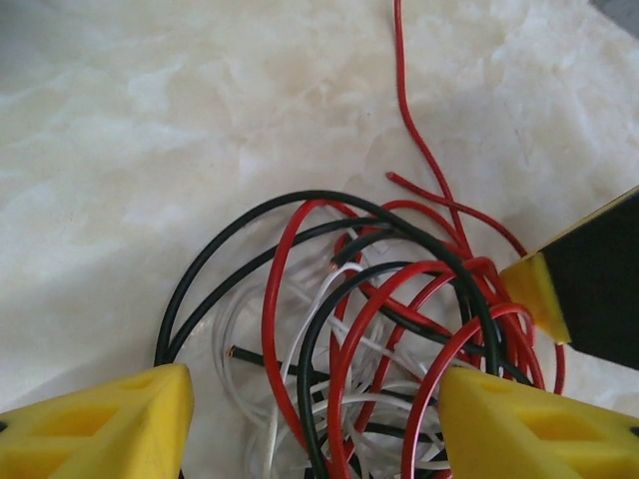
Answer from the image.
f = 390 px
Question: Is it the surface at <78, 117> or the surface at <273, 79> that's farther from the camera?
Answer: surface at <273, 79>

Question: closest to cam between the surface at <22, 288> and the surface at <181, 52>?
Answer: surface at <22, 288>

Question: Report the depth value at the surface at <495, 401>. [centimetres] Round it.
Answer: 7

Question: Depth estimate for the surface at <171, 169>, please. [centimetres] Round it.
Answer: 13

